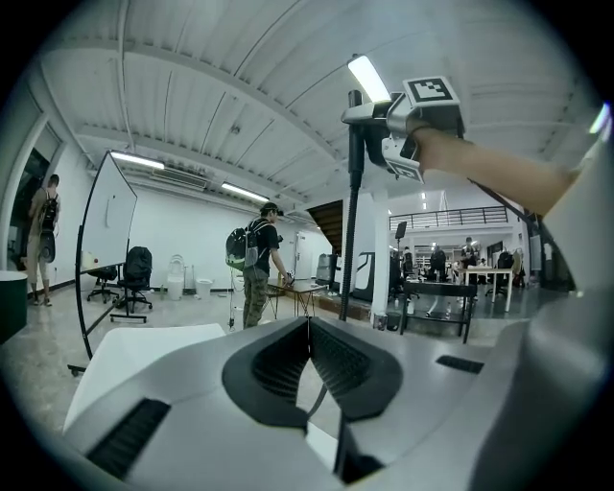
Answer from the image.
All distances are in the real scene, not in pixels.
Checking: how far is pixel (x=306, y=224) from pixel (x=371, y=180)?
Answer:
3.17 m
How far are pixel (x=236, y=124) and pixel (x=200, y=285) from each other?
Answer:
3.45 m
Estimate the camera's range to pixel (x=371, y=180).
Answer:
2.82 m
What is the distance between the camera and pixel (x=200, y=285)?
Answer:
3.00 m
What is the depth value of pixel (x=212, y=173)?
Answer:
2.88 m
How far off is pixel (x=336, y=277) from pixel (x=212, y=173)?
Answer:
4.37 m
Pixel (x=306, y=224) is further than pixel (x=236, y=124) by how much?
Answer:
3.93 m
